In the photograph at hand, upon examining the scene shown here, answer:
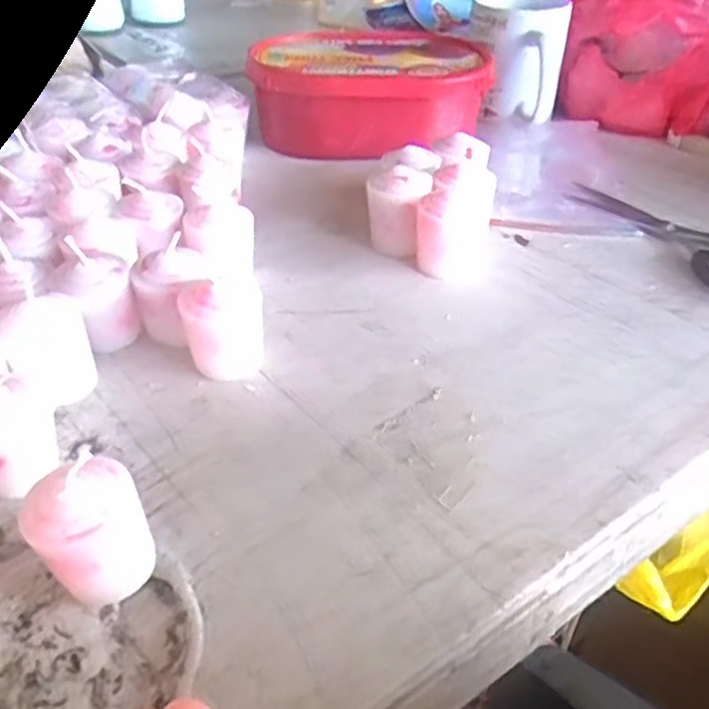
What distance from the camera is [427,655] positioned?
10.07 inches

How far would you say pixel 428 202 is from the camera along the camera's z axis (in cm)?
42.2

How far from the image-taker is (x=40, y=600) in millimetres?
271

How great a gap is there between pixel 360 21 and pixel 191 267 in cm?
66.3

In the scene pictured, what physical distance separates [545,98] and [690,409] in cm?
43.7

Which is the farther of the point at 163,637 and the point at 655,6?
the point at 655,6

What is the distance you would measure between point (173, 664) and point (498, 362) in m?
0.21

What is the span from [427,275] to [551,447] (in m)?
0.15

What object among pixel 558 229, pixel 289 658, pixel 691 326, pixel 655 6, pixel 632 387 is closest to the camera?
pixel 289 658

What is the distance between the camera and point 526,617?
279 millimetres

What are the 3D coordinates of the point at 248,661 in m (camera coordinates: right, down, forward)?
(-0.036, 0.105, 0.250)

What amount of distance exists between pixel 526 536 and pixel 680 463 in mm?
86

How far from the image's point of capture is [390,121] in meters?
0.58

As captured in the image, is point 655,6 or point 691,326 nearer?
point 691,326

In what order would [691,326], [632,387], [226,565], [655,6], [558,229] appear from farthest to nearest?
[655,6] > [558,229] > [691,326] > [632,387] > [226,565]

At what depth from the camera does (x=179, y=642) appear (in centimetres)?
26.0

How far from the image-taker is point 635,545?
31.2cm

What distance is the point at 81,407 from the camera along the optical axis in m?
0.35

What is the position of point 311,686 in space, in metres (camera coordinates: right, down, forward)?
(-0.015, 0.112, 0.245)

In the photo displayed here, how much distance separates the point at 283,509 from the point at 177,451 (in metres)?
0.06

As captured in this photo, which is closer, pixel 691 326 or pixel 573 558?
pixel 573 558

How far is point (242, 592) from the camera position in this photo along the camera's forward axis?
0.27 m

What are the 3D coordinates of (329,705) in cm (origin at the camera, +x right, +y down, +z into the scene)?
(-0.8, 11.7, 24.2)
